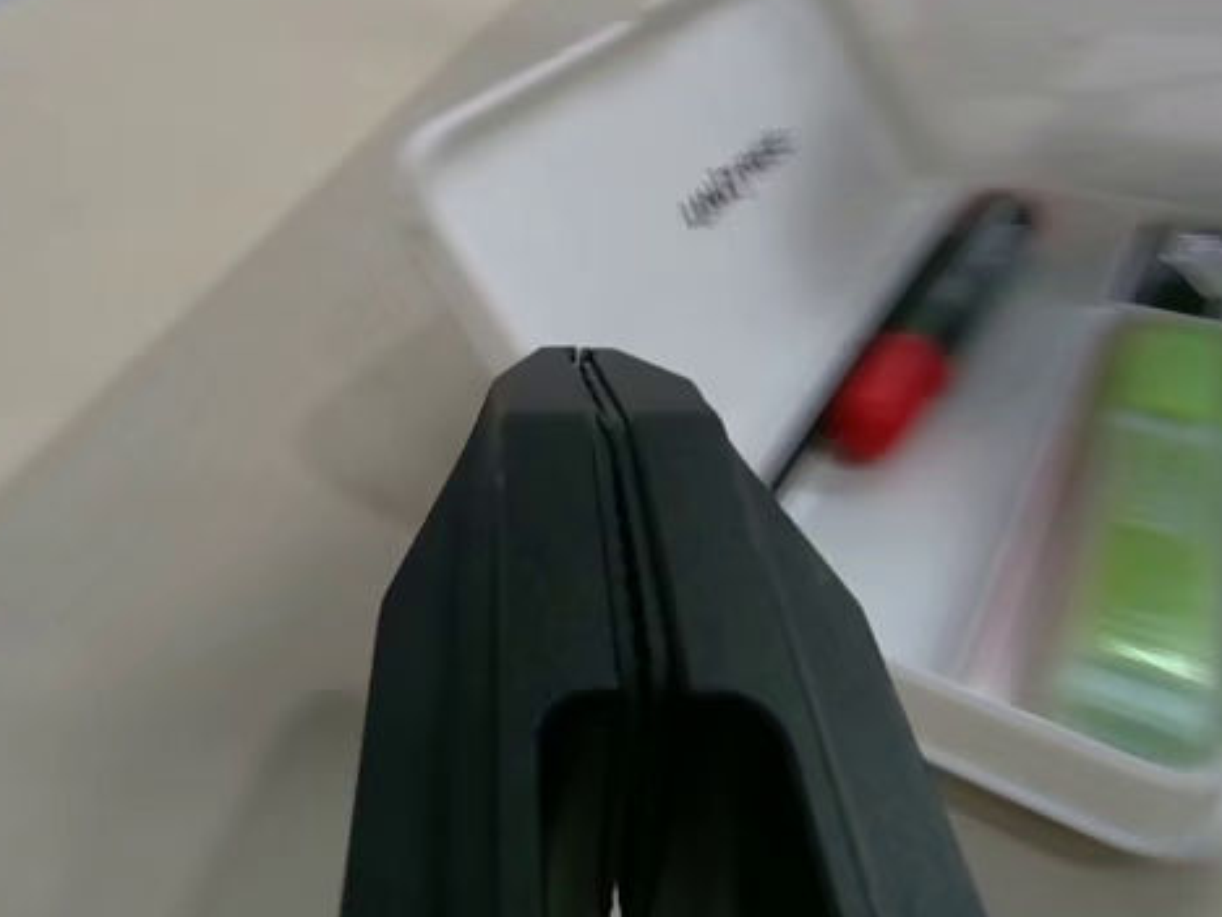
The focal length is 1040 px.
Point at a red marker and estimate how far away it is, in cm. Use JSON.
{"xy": [907, 364], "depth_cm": 22.2}
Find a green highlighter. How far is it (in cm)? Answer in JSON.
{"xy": [1144, 664], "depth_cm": 16.6}
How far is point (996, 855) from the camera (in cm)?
14.6
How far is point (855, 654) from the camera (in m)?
0.063
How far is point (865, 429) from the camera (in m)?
0.212
